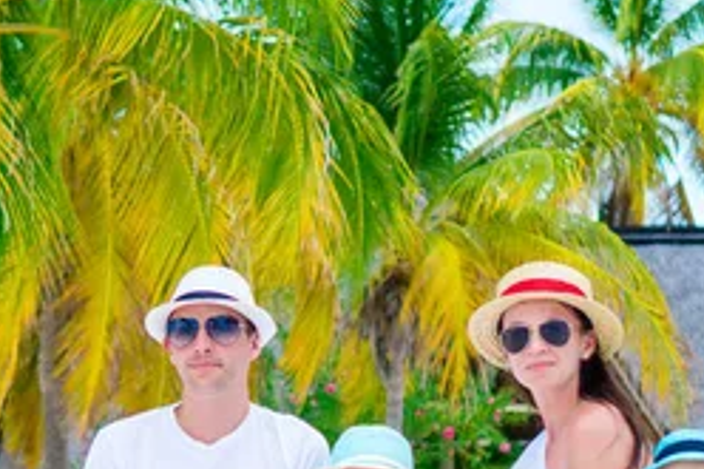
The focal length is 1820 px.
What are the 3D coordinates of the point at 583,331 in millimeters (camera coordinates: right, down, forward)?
(565, 237, 4517)

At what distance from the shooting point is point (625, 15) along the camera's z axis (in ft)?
76.4

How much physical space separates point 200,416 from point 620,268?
41.2 ft

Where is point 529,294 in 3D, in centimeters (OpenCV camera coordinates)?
(43, 14, 445)

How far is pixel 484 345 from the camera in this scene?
474cm

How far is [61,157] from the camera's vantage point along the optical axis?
33.7 ft

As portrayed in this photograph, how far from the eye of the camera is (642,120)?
18.5 meters

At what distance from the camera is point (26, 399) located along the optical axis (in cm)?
1496

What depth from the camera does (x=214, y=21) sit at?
9154 mm

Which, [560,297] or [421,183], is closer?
[560,297]

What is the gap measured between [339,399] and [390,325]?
2.86m

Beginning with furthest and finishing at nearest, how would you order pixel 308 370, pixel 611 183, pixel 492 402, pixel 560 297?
pixel 611 183
pixel 492 402
pixel 308 370
pixel 560 297

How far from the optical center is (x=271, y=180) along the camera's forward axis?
9043 mm

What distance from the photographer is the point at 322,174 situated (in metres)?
9.08

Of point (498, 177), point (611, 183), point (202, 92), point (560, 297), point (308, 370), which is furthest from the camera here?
point (611, 183)

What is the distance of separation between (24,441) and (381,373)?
11.0ft

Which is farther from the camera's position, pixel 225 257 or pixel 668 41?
pixel 668 41

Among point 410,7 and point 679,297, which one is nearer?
point 410,7

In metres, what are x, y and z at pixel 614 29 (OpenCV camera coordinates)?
(3.33, -2.60, 23.74)

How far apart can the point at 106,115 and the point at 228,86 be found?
4.41 feet

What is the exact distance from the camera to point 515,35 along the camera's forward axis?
21.6 m

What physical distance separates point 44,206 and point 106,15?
0.99 m

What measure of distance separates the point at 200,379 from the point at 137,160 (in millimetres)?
5919
